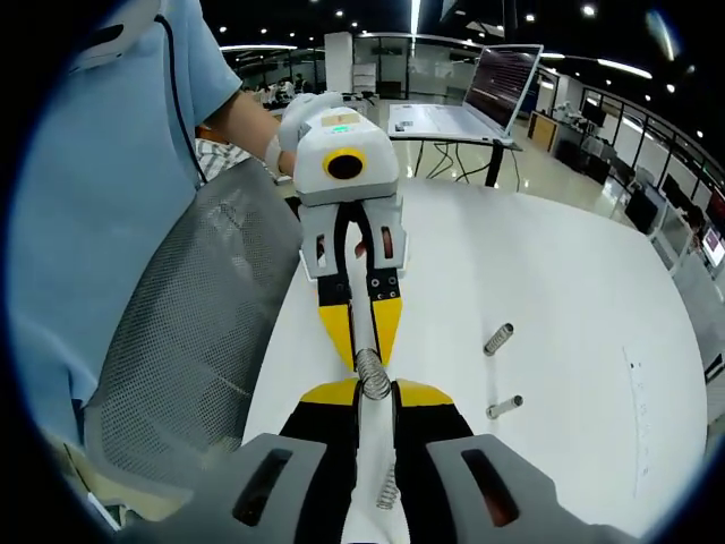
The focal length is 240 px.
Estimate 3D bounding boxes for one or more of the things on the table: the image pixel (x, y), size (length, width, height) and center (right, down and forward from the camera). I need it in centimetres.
- metal bolt: [494, 411]; [1.6, 1.0, 5.7]; [13.5, 13.5, 17.9] cm

